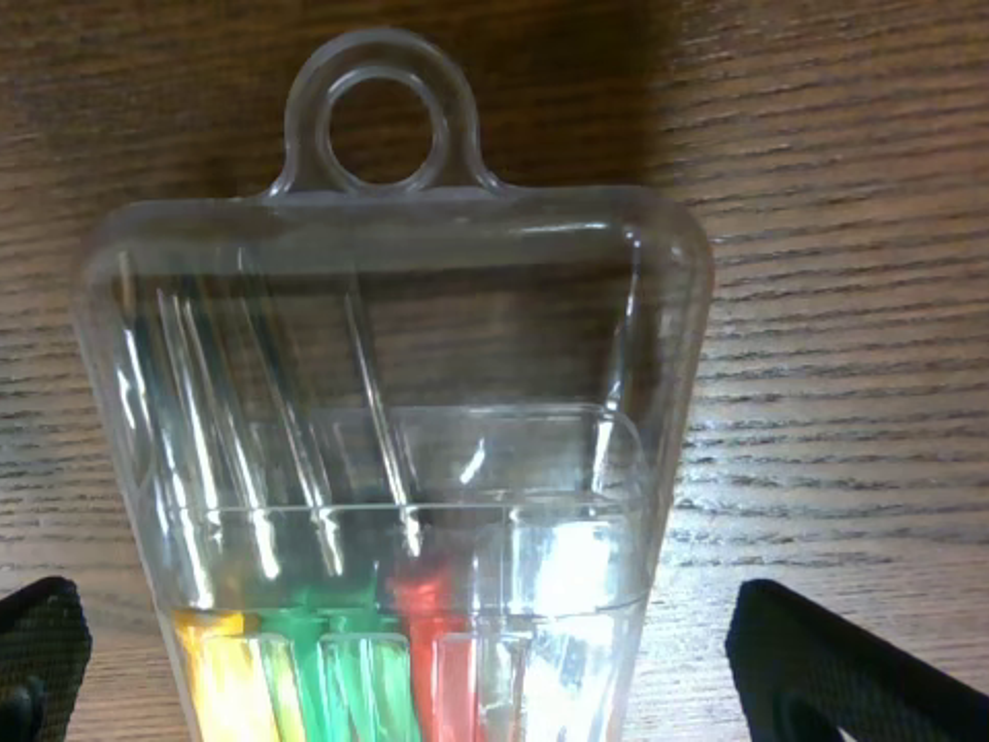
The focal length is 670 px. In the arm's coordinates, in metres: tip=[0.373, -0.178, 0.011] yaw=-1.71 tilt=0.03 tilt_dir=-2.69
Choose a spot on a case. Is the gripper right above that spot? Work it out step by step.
Case: pixel (392, 353)
Where the gripper would land: (402, 582)
Error right in the image ≈ -0.002 m
Error up in the image ≈ 0.034 m
Image right, in the arm's axes = (cos(yaw), sin(yaw)) = (cos(-1.71), sin(-1.71)) = (-0.139, -0.990)
Image up, in the arm's axes = (-sin(yaw), cos(yaw)) = (0.990, -0.139)
Move = error right × image right + error up × image up = -0.002 × (-0.139, -0.990) + 0.034 × (0.990, -0.139) = (0.034, -0.003) m
New position = tip + move = (0.373, -0.178) + (0.034, -0.003) = (0.407, -0.181) m
Length of the move = √(0.034² + (-0.003)²) = 0.034 m
Lined up (within 0.02 m)? 0.034 ≥ 0.02, so no
